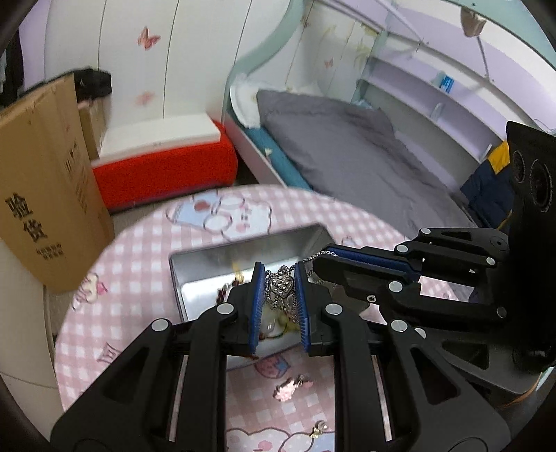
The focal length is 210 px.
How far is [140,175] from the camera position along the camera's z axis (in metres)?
0.852

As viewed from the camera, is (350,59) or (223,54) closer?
(223,54)

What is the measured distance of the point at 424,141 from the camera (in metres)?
1.260

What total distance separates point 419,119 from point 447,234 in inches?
63.81

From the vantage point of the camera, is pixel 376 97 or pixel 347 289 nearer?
pixel 347 289

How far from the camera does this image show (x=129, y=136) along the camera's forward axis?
846 mm

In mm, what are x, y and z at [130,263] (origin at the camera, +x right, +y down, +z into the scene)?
(-161, 53, 187)

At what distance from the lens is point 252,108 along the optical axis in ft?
3.483

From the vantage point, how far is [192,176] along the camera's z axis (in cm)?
103.9

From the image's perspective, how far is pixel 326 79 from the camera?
4.486ft

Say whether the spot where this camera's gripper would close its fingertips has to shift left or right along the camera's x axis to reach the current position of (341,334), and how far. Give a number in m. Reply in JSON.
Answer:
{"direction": "right", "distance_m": 0.021}

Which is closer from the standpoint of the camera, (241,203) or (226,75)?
(241,203)

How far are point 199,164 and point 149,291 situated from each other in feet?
3.078

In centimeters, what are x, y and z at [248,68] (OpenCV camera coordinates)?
(-18.5, -85.5, 104.9)

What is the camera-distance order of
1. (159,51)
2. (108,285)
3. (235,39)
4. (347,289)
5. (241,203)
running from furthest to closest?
(235,39)
(159,51)
(241,203)
(108,285)
(347,289)

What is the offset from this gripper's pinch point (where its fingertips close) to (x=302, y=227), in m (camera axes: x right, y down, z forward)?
(0.021, -0.022, 0.066)

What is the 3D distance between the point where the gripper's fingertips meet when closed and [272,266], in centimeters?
10.4

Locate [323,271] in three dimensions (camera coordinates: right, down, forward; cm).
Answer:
(2.4, 3.2, 11.5)

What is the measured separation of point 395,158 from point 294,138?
24.00 inches

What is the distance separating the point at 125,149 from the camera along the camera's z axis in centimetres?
77.2

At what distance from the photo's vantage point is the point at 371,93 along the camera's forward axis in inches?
60.45

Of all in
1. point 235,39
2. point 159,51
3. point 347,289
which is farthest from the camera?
point 235,39

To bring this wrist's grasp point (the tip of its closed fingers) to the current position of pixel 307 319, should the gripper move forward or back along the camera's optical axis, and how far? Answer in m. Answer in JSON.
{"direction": "back", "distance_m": 0.056}

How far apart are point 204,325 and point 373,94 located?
6.557ft

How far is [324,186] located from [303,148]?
0.685 ft

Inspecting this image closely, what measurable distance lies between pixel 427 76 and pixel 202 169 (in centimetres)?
163.9

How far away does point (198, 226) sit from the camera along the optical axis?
9.59 inches
